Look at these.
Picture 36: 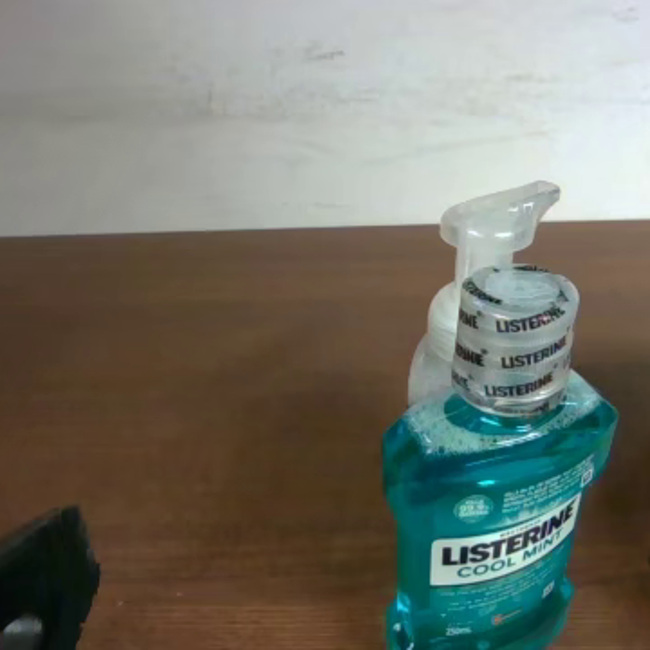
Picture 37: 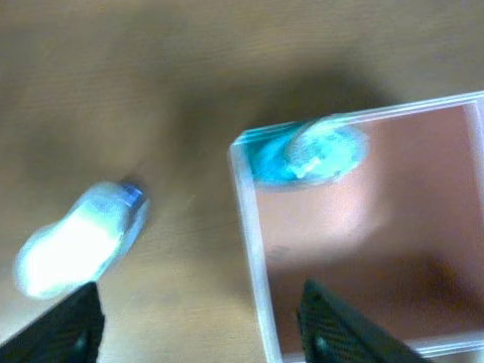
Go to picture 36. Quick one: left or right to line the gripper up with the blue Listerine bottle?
Right
